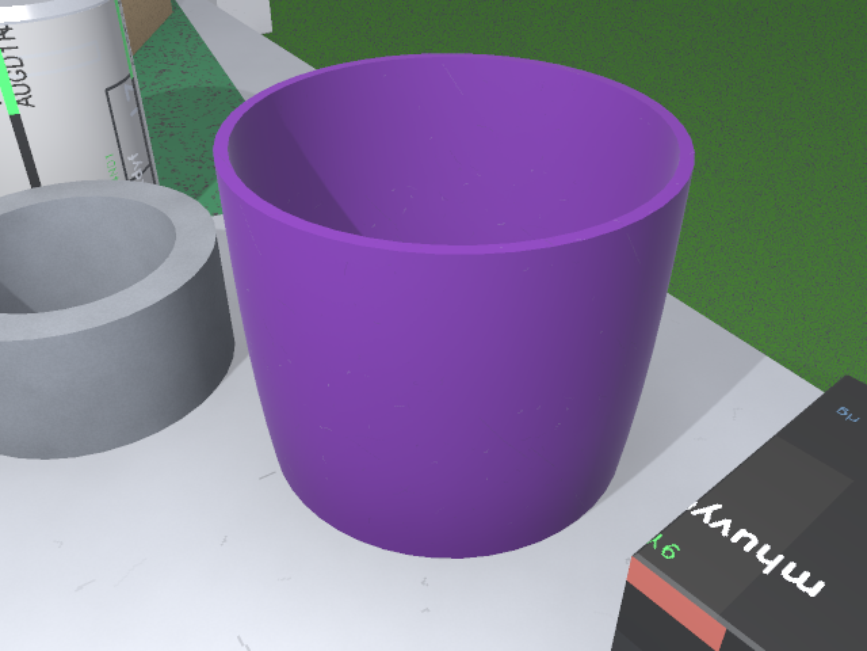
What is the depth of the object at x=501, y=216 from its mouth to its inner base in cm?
9.7 cm
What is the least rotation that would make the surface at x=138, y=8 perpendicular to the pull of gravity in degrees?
90 deg
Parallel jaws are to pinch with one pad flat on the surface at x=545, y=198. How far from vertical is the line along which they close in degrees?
88 deg
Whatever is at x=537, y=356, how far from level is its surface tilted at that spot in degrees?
89 deg
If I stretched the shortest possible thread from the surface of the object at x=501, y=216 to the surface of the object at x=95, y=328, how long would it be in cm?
2.1 cm
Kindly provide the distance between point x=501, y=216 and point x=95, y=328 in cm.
14.2 cm
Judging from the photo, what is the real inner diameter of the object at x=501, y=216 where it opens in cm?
11.9 cm
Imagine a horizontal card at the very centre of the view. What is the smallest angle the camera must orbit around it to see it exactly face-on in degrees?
54 deg
